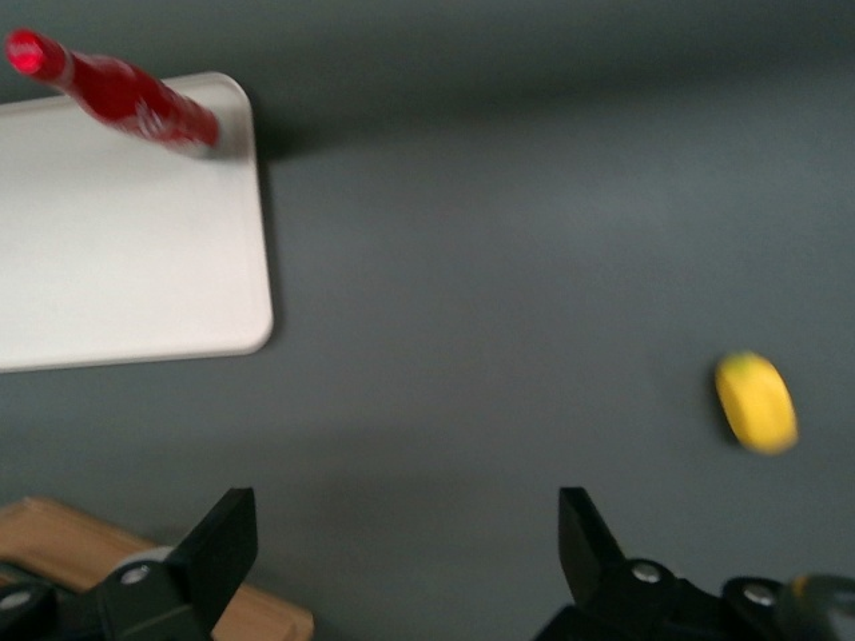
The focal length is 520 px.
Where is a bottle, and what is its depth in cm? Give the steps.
Location: (127, 96)
Opposite edges: (100, 120), (124, 62)
Apparent size = sqrt((124 - 100)^2 + (120 - 62)^2) = 63 px
Actual size ≈ 4.8 cm
Distance from the camera = focal length * actual size / apparent size = 520 * 4.8 / 63 = 39.6 cm
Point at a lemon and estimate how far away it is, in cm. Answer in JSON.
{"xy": [755, 401], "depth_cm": 41.8}
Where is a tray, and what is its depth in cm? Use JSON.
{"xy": [122, 254], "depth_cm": 52.3}
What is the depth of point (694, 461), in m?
0.469
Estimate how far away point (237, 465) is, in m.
0.522
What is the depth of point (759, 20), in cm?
43.7
